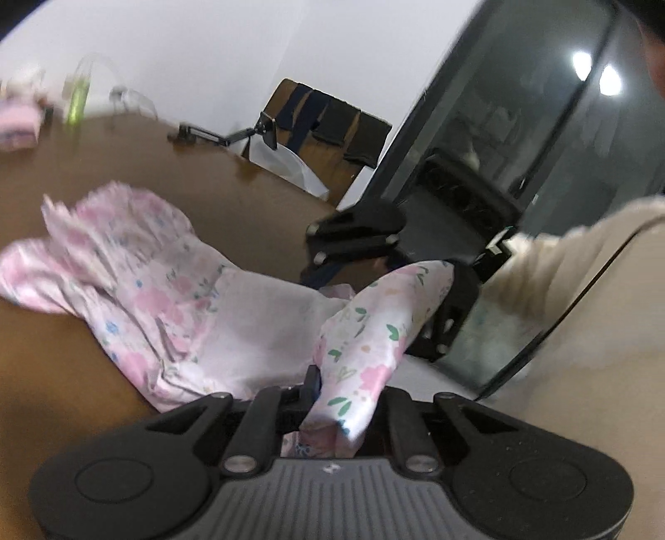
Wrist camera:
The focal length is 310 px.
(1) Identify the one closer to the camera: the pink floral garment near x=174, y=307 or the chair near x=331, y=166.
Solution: The pink floral garment
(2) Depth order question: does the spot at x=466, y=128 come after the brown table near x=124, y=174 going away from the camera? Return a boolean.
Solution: True
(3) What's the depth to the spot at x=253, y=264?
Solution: 29.0 centimeters
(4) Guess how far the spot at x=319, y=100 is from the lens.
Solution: 83.4 centimeters
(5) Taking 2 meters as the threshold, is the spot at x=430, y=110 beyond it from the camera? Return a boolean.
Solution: False
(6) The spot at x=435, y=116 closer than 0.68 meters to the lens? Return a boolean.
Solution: False
